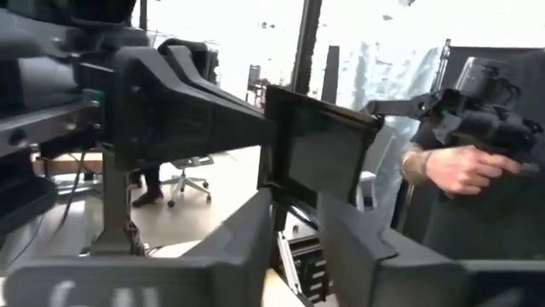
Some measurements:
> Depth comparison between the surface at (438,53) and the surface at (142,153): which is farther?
the surface at (438,53)
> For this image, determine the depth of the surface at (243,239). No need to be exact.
approx. 7 cm
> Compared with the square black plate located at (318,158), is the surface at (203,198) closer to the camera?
no
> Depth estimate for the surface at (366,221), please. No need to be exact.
approx. 8 cm
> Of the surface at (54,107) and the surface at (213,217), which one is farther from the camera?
the surface at (213,217)
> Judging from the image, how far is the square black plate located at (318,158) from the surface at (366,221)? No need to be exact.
approx. 5 cm
